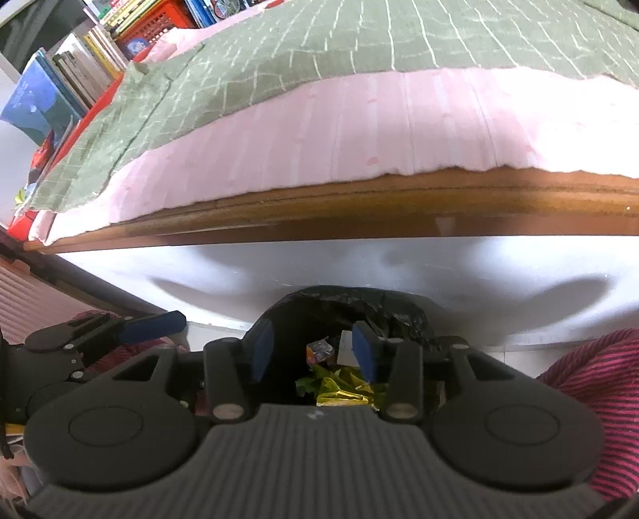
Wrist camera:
1. Is it the case that pixel (552, 159) is closer to the camera than pixel (126, 277)?
yes
2. Is it the case that pixel (414, 401) is closer to the camera than pixel (170, 153)?
yes
3. Is it the case that pixel (456, 189) is closer to the camera than pixel (296, 28)?
yes
4. At what distance from the camera does pixel (214, 57) appear? Report lengths in cm.
Estimated at 32.3 cm.
5. What is the direct line distance between pixel (126, 277) and pixel (296, 28)? Report lengths in cm.
Roughly 48.5 cm in a straight line.
